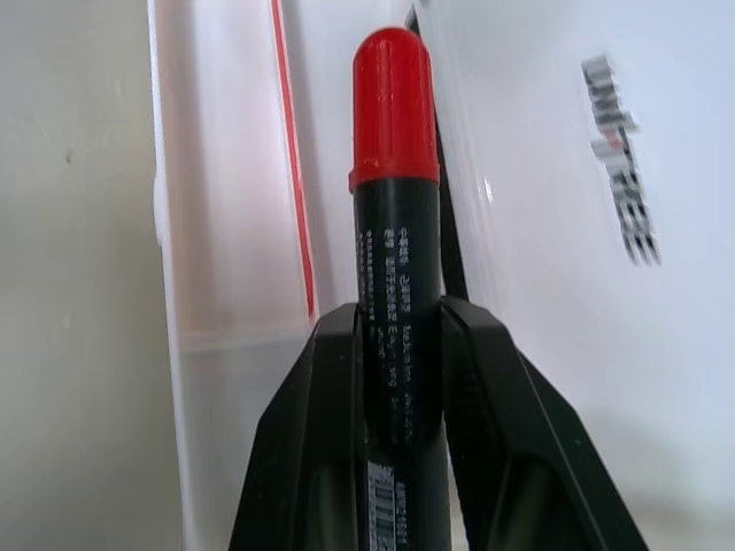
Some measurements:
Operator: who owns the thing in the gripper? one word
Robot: Unknown
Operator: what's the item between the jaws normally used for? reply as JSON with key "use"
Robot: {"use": "writing or marking"}
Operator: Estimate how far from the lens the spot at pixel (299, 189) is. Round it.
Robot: 15 cm
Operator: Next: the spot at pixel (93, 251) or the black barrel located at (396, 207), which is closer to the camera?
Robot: the black barrel located at (396, 207)
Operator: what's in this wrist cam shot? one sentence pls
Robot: A black gripper is holding a black pen or marker with a red end upright in front of white, tray-like surfaces, one of which has a red strip.
